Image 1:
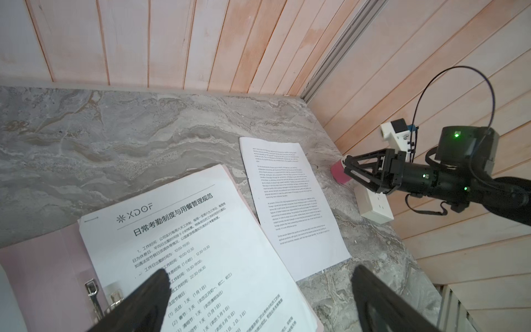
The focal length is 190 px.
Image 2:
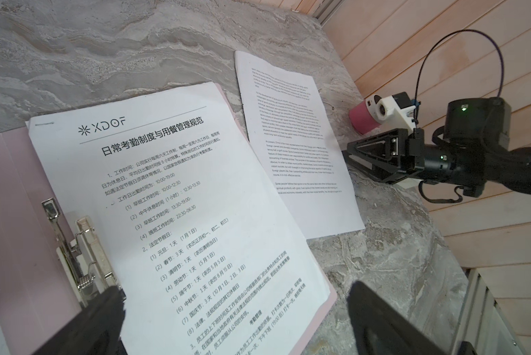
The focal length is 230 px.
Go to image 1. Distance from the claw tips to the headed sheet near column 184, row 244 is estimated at 0.21 metres.
